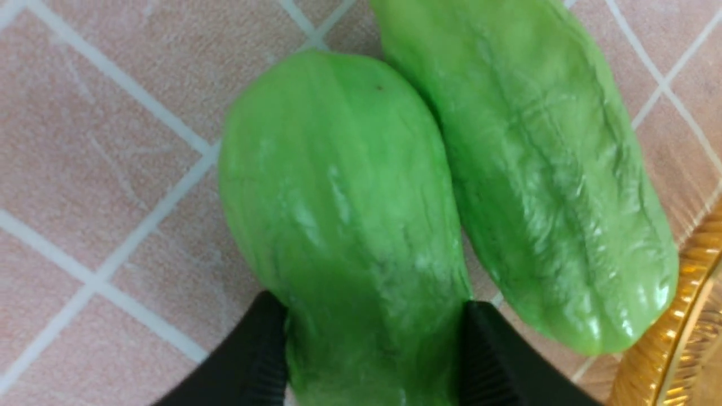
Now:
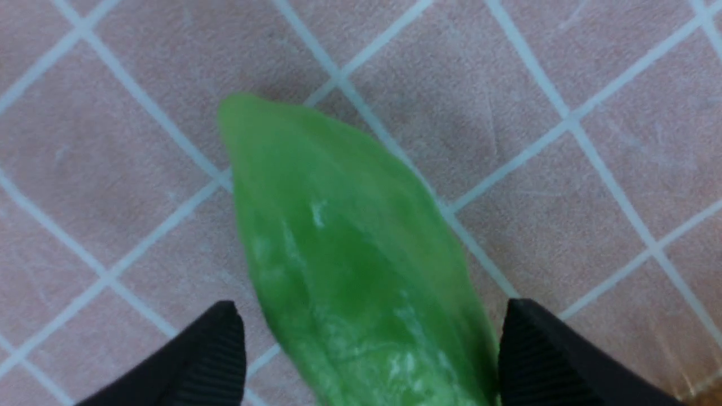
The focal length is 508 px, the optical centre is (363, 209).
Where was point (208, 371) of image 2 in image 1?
on the gripper
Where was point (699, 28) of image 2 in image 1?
out of view
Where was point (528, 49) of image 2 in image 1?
out of view
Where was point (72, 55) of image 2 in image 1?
out of view
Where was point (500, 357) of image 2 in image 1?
on the gripper
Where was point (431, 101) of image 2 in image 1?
out of view
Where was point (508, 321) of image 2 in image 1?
on the gripper
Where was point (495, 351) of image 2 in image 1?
on the gripper
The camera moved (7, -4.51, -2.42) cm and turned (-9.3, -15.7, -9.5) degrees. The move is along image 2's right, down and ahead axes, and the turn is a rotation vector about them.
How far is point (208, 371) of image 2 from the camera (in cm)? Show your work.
Same point in image 1: it moves with the camera, so can't triangulate
Depth by eye ≈ 9.4 cm
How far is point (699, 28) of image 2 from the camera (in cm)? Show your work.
Same point in image 1: out of view, so can't triangulate
Depth by eye ≈ 13.5 cm
